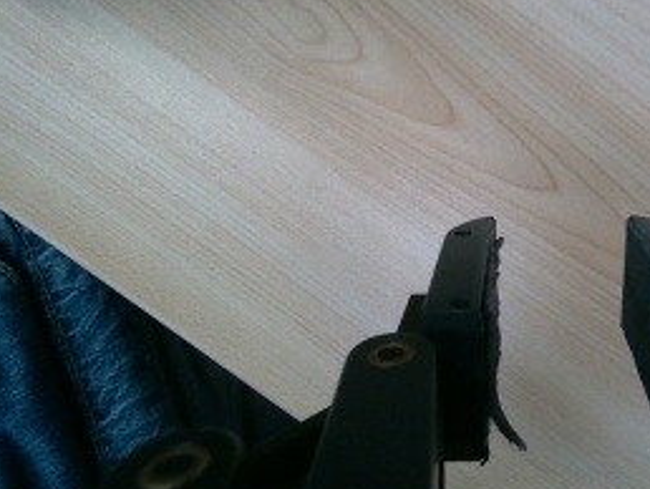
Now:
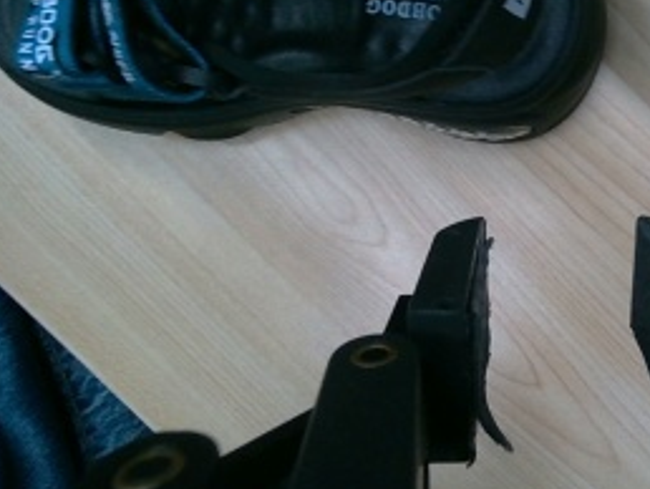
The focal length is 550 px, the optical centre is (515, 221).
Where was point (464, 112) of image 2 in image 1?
out of view
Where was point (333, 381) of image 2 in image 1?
on the gripper
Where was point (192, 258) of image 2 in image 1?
[157, 115]
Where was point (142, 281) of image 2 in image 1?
[109, 150]
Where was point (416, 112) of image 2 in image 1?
out of view
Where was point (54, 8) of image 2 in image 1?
out of view
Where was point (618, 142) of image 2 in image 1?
out of view
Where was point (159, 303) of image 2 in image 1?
[132, 172]
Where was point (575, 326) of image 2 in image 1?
[588, 114]
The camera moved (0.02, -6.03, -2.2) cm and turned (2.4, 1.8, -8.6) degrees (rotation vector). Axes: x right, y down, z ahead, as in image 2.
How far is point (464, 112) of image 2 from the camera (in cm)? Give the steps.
Match in image 1: out of view, so can't triangulate
Depth ≈ 16.5 cm
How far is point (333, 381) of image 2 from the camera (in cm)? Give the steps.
Match in image 1: it moves with the camera, so can't triangulate
Depth ≈ 6.5 cm
